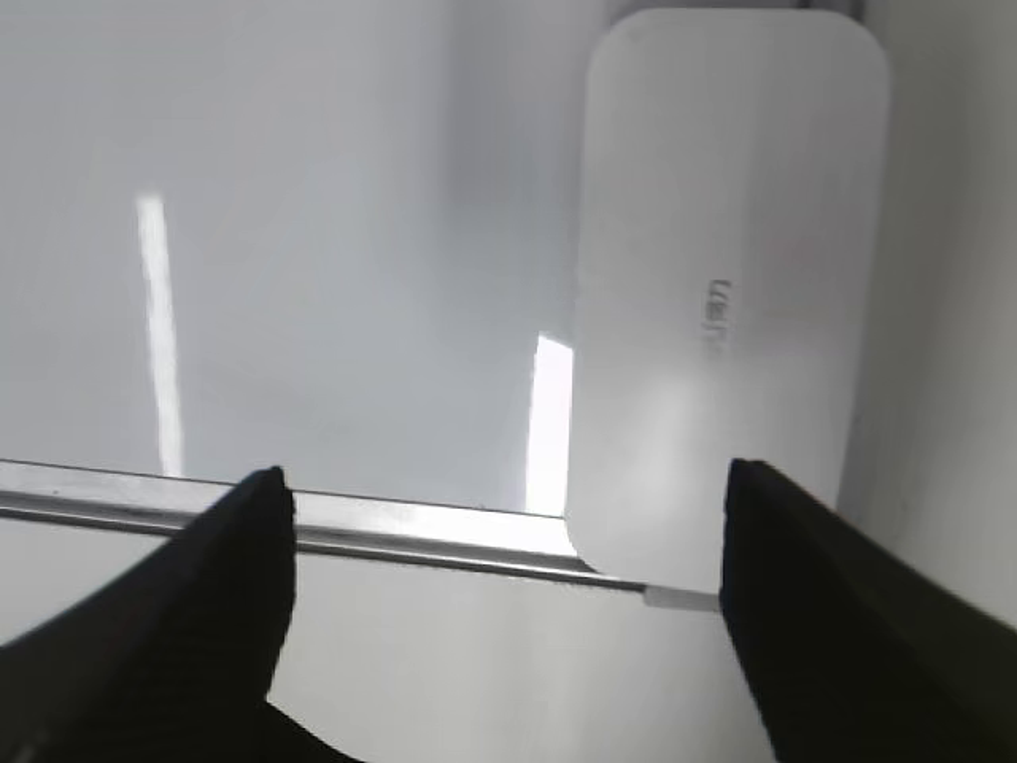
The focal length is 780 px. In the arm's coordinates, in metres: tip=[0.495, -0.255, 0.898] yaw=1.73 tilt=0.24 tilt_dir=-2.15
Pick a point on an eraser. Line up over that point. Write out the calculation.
Eraser: at (723, 302)
Going straight down, the gripper lands at: (561, 353)
Offset right in the picture ≈ 0.039 m
Offset up in the picture ≈ 0.021 m
Picture right, in the arm's axes = (cos(yaw), sin(yaw)) = (cos(1.73), sin(1.73)) = (-0.159, 0.987)
Picture up, in the arm's axes = (-sin(yaw), cos(yaw)) = (-0.987, -0.159)
Move = offset right × picture right + offset up × picture up = 0.039 × (-0.159, 0.987) + 0.021 × (-0.987, -0.159) = (-0.027, 0.035) m
Target = tip + move = (0.495, -0.255) + (-0.027, 0.035) = (0.468, -0.220) m
Distance to move = √((-0.027)² + 0.035²) = 0.044 m
Lined up to begin with (within 0.02 m)? 0.044 ≥ 0.02, so no
